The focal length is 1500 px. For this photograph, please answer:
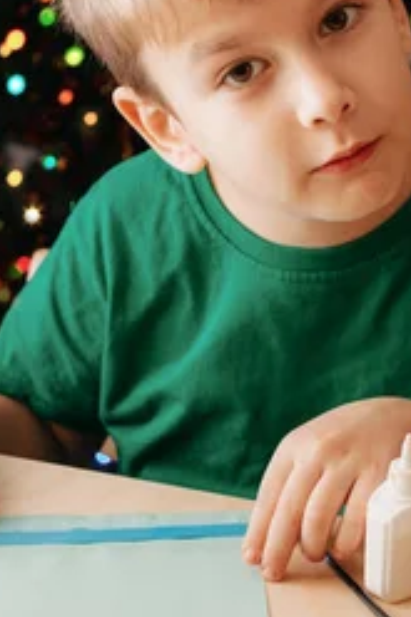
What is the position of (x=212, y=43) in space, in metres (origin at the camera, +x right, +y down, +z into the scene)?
(0.01, -0.18, 1.05)

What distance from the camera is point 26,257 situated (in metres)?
2.19

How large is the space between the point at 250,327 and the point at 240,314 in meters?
0.01

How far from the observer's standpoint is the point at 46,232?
2178 mm

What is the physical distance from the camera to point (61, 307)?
132 centimetres

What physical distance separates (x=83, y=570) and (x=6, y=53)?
4.19ft

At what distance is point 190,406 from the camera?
1.25 metres

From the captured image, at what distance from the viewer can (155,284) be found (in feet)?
4.22

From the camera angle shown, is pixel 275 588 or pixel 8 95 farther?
pixel 8 95

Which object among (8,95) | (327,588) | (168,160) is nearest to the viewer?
(327,588)

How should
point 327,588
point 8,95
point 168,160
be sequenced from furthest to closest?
point 8,95
point 168,160
point 327,588

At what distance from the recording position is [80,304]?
1.31 m

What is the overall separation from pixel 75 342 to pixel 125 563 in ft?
1.26

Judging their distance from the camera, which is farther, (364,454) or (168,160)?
(168,160)

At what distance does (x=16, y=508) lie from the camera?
1030mm

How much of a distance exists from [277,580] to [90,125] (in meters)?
1.31

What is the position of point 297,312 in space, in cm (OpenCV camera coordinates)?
(7, 0, 122)

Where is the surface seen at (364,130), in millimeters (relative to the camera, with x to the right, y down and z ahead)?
(109, -121, 1034)

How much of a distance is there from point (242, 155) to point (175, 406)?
0.91 feet

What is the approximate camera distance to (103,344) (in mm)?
1300

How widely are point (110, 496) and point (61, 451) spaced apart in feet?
1.14

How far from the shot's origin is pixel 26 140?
2.16 metres
